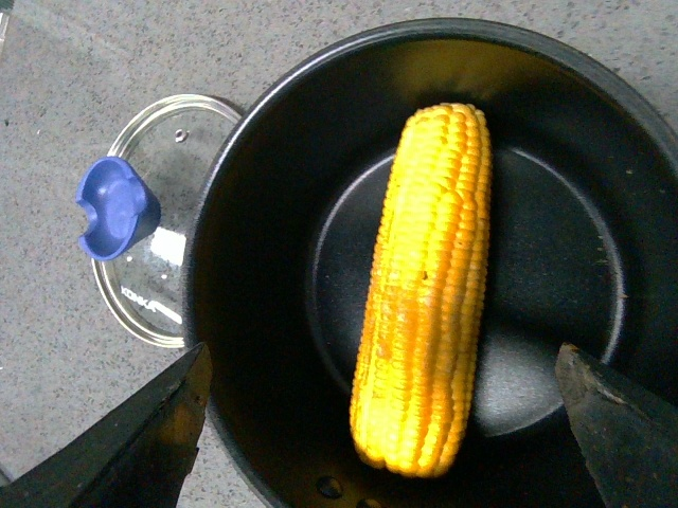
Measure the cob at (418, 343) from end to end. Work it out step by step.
True span ≈ 15.3 cm
Opposite edges: (401, 474), (450, 103)
Span in pixels = sqrt((450 - 401)^2 + (474 - 103)^2) = 374 px
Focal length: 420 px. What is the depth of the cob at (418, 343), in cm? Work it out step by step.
Distance = focal length * true span / span in pixels = 420 * 15.3 / 374 = 17.2 cm
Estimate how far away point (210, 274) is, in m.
0.18
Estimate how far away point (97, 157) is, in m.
0.34
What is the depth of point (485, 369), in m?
0.20
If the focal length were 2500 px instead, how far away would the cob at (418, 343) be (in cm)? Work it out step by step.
Distance = focal length * true span / span in pixels = 2500 * 15.3 / 374 = 102.3 cm
